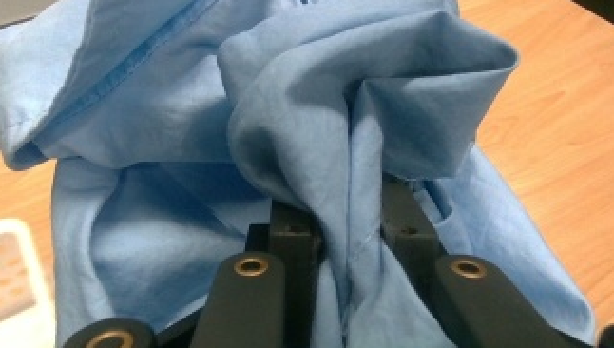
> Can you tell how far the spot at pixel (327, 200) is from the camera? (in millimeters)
89 millimetres.
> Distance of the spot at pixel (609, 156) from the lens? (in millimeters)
381 millimetres.
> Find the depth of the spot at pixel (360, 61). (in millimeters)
94 millimetres.
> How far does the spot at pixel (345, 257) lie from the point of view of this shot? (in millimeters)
86 millimetres.
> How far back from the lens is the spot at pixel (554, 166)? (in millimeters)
374 millimetres.
